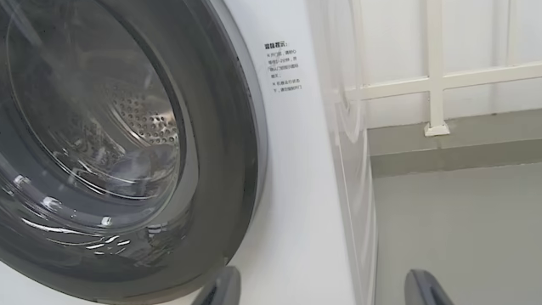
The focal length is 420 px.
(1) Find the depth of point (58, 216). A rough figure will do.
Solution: Around 0.57 meters.
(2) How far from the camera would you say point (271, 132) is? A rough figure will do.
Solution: 0.44 meters from the camera.
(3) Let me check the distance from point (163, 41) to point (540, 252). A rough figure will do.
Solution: approx 0.77 meters
